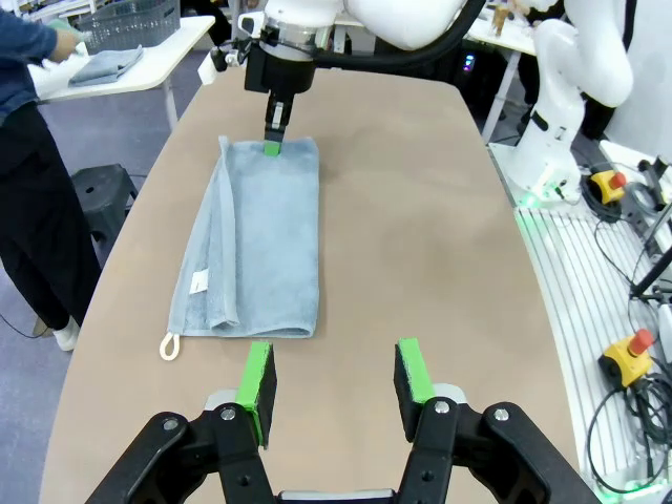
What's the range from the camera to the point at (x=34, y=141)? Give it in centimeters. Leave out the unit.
59.8
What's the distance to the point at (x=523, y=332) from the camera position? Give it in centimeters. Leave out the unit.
43.9
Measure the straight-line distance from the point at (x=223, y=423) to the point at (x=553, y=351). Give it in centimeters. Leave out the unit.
45.9
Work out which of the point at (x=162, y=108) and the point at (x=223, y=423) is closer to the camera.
point at (x=223, y=423)
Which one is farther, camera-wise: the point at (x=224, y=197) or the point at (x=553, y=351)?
point at (x=224, y=197)
